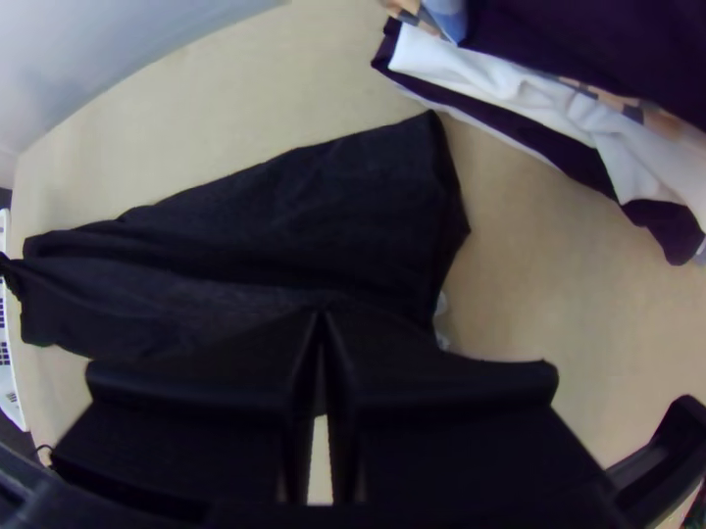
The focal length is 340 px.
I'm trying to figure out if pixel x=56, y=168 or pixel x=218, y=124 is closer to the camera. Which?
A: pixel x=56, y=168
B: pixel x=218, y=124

B: pixel x=218, y=124

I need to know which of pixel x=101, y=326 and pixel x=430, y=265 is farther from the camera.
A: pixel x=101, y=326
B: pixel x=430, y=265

A: pixel x=101, y=326

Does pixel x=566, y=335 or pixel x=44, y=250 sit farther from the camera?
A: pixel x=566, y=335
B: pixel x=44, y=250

B: pixel x=44, y=250

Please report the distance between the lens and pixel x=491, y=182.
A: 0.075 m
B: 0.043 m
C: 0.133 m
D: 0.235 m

D: 0.235 m

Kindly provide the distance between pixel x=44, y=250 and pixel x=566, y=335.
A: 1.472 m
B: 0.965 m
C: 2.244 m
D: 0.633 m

D: 0.633 m

